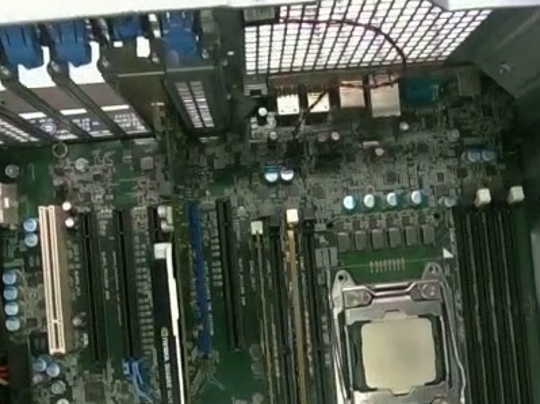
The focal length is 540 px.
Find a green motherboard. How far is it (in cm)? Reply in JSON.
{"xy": [169, 218], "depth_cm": 25.6}
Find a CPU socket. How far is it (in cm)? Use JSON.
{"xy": [398, 366], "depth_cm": 31.8}
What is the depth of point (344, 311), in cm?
32.2
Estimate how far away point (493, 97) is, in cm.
33.6
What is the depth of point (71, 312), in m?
0.315
